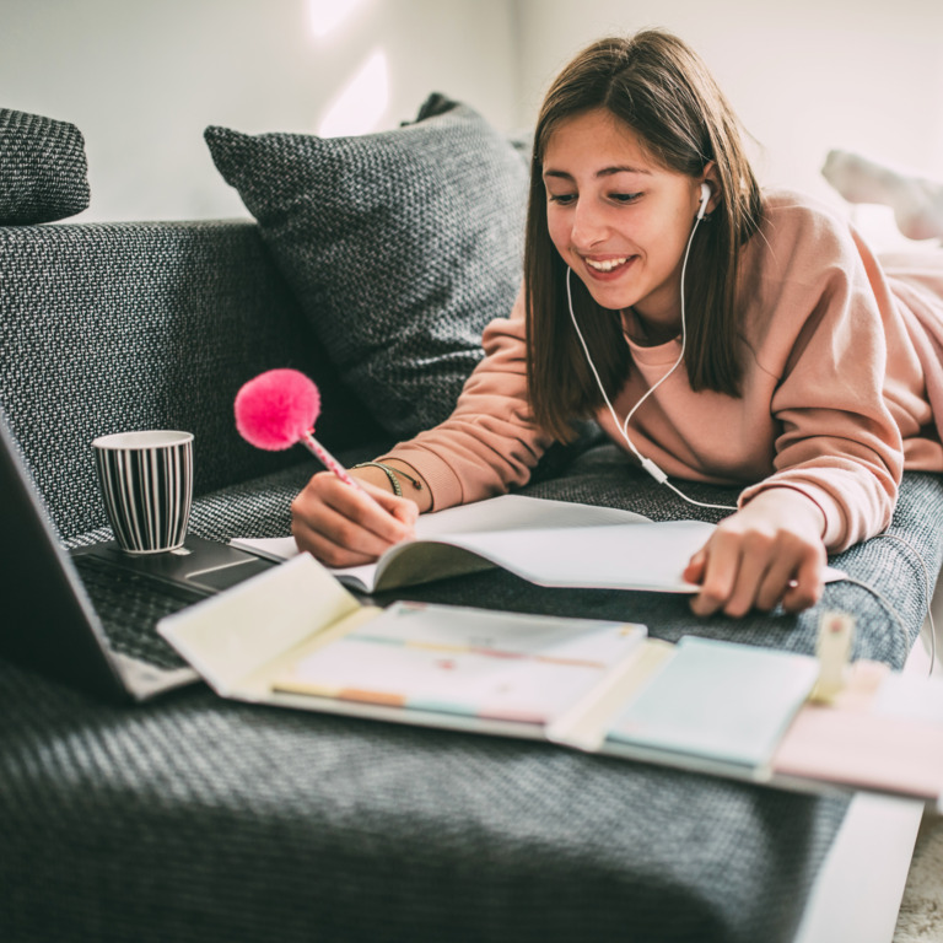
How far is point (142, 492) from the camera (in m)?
0.804
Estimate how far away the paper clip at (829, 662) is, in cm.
48.9
